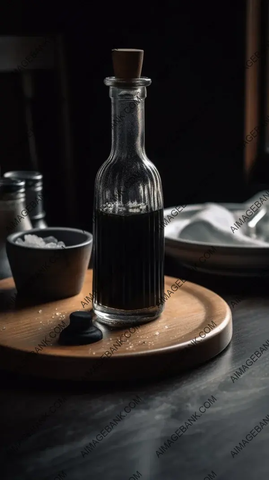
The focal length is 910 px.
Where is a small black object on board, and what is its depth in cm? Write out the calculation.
Pixel: (80, 330)
Opposite edges: (58, 339), (94, 325)
Apparent size = sqrt((94 - 58)**2 + (339 - 325)**2) = 39 px
Physical size ~ 3.2 cm
Depth = focal length * physical size / apparent size = 910 * 3.2 / 39 = 74.7 cm
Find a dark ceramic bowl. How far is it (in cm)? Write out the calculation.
Pixel: (50, 263)
Opposite edges: (12, 273), (91, 252)
Apparent size = sqrt((91 - 12)**2 + (273 - 252)**2) = 82 px
Physical size ~ 7.6 cm
Depth = focal length * physical size / apparent size = 910 * 7.6 / 82 = 84.3 cm
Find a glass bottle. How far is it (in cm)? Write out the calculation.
Pixel: (127, 216)
Opposite edges: (127, 80), (127, 323)
Apparent size = 323 - 80 = 243 px
Physical size ~ 21.3 cm
Depth = focal length * physical size / apparent size = 910 * 21.3 / 243 = 79.8 cm
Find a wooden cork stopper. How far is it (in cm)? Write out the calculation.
Pixel: (127, 62)
Opposite edges: (115, 48), (139, 78)
Apparent size = sqrt((139 - 115)**2 + (78 - 48)**2) = 38 px
Physical size ~ 3.1 cm
Depth = focal length * physical size / apparent size = 910 * 3.1 / 38 = 74.2 cm
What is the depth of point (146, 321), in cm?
80.5
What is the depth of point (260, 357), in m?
0.766
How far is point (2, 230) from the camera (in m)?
0.938
